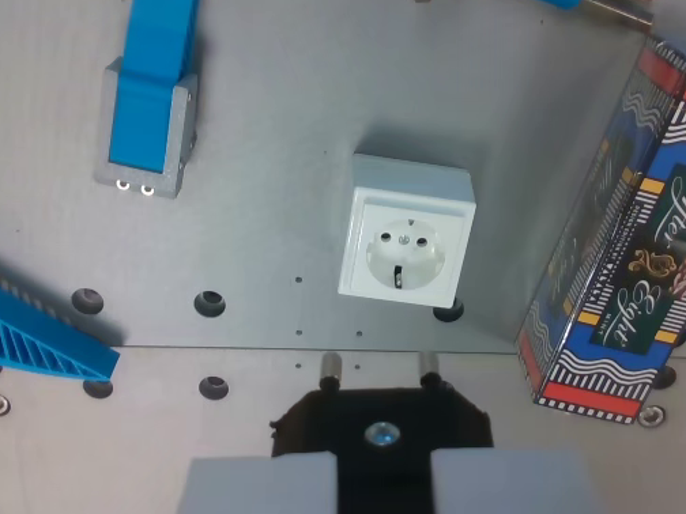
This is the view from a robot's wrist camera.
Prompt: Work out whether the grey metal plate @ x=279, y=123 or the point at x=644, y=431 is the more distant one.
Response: The point at x=644, y=431

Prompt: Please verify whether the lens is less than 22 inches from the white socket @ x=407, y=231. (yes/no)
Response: Yes

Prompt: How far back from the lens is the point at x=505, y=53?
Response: Roughly 16.2 inches

